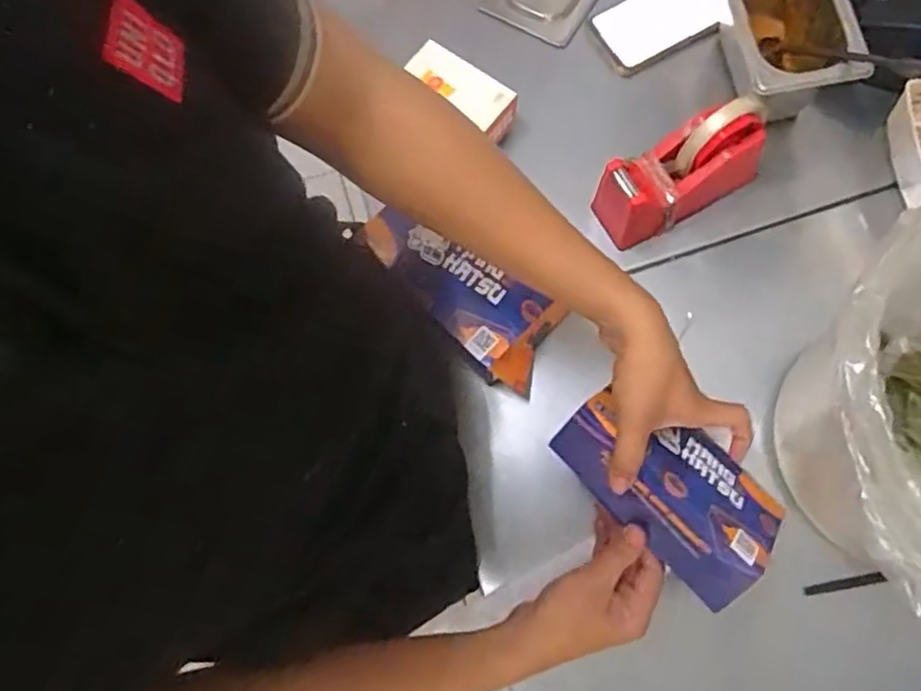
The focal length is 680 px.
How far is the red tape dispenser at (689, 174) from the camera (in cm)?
64.9
